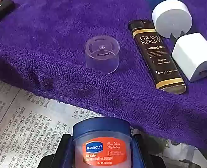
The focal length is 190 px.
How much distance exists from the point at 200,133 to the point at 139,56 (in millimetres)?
83

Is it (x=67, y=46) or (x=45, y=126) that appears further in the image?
(x=67, y=46)

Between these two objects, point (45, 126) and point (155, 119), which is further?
point (45, 126)

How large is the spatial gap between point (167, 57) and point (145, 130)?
0.06 m

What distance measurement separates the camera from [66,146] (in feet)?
0.34

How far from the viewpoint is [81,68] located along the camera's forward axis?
11.2 centimetres

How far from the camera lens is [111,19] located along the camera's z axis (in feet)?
0.62

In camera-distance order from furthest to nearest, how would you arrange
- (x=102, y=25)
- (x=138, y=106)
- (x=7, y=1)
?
(x=7, y=1)
(x=102, y=25)
(x=138, y=106)

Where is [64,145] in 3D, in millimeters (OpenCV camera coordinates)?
(-22, 35, 104)

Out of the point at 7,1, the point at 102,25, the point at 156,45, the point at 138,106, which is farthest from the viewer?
the point at 7,1

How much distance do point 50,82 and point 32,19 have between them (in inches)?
4.26

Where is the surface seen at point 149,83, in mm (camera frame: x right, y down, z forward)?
(35, 0, 145)

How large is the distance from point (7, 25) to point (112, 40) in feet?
0.41

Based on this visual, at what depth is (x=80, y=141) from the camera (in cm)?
11.0

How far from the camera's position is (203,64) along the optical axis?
12.9 cm

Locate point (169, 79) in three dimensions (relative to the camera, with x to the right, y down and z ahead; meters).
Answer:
(0.048, -0.004, 0.136)

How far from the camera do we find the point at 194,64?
130 mm

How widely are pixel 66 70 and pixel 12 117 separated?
0.06 meters

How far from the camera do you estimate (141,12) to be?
0.642ft

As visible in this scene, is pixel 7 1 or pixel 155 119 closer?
pixel 155 119

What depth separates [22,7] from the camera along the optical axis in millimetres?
209

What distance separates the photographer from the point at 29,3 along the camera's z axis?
214 mm

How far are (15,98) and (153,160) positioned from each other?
11.5 cm
